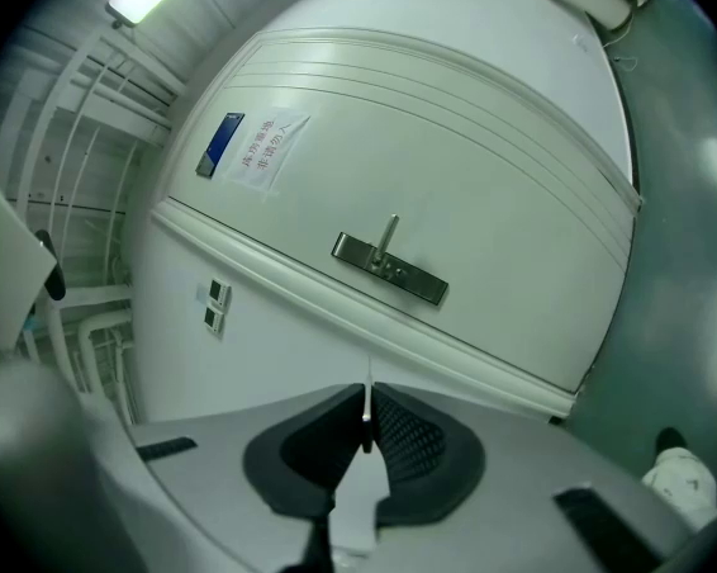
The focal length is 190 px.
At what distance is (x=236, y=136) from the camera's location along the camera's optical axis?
543 mm

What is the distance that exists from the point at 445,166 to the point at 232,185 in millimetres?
688

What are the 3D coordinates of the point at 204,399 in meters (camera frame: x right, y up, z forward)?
(-0.732, -0.525, 0.690)

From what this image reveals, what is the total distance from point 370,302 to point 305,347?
250mm

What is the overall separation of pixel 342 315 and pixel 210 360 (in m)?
0.61

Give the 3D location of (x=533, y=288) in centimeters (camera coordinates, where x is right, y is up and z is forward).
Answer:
(53.0, -0.3, 45.1)

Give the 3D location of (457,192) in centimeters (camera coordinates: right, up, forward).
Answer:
(27.4, 26.6, 46.4)

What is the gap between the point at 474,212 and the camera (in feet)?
1.51

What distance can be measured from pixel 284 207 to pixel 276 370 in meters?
0.53

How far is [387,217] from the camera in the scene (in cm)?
50.2

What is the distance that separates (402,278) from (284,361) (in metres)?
0.46

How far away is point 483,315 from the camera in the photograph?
486 mm

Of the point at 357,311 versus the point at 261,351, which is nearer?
the point at 357,311

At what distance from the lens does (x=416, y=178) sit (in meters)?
0.48

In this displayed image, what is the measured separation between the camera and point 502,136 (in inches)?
16.42

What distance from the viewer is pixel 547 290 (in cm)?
44.3

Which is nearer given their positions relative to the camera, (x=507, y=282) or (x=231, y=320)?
(x=507, y=282)

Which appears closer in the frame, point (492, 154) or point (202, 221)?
point (492, 154)

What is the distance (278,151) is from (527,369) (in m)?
1.09

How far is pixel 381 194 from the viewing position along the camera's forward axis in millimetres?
498

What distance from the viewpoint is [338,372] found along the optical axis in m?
0.56
